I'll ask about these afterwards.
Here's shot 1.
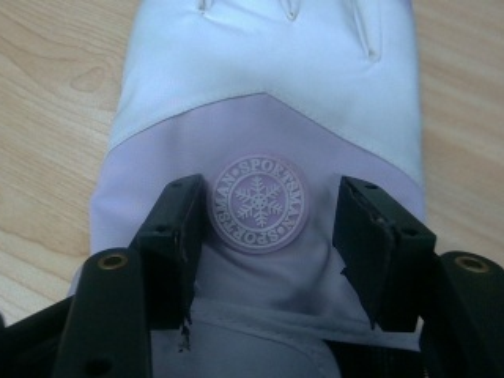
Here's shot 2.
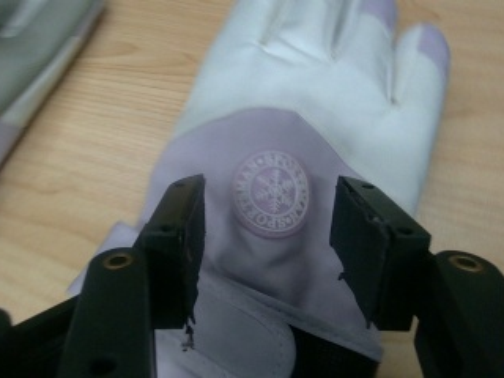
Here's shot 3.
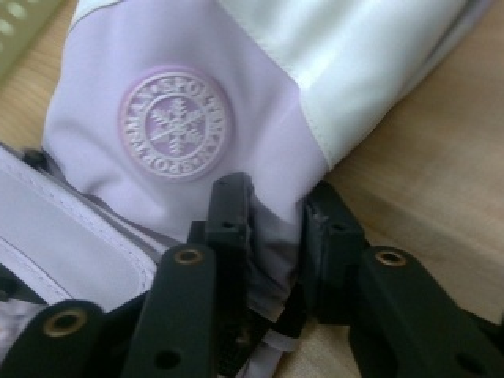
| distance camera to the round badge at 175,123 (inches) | 3.7 |
